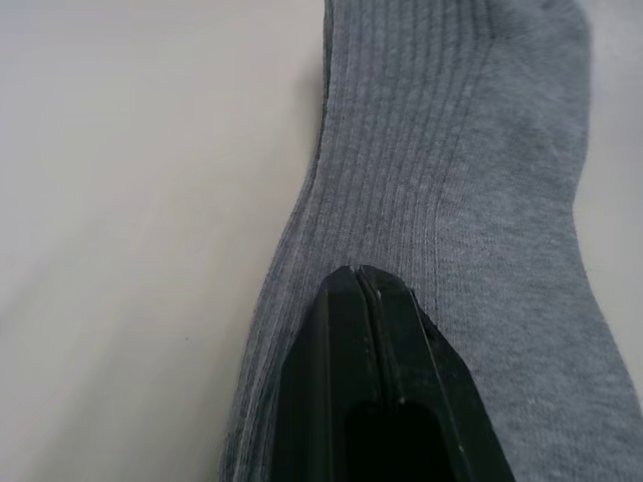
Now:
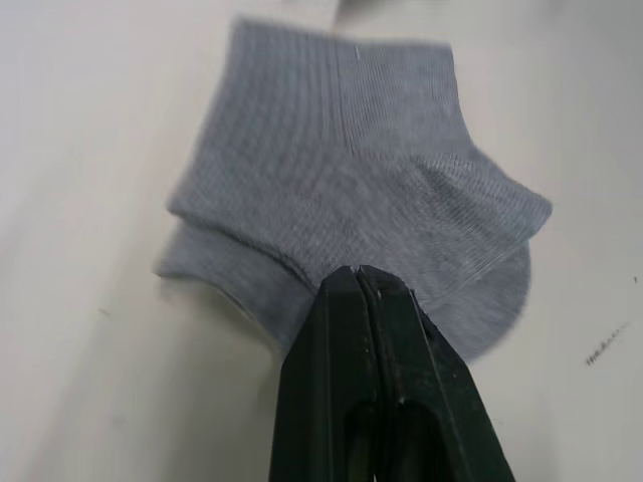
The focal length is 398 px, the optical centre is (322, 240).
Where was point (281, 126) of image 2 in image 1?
hidden
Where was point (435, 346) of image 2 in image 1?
on the gripper
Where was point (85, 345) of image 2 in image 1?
out of view
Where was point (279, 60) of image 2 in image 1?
hidden
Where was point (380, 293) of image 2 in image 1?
on the gripper
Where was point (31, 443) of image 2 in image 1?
out of view
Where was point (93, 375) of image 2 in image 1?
out of view
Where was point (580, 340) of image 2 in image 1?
out of view
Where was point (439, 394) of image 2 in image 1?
on the gripper
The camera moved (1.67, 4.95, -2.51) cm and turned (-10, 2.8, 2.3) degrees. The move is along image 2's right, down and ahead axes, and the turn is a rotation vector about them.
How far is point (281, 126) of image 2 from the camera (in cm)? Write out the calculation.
Match in image 1: hidden, so can't triangulate
Depth ≈ 11.0 cm
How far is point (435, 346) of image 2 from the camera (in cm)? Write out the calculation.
Match in image 1: it moves with the camera, so can't triangulate
Depth ≈ 6.8 cm
